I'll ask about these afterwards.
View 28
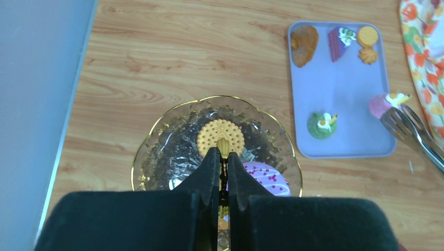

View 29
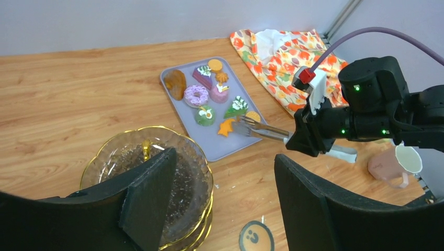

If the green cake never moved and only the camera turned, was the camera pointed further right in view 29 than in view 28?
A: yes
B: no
A
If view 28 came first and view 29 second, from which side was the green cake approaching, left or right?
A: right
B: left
A
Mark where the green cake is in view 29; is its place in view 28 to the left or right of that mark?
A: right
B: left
A
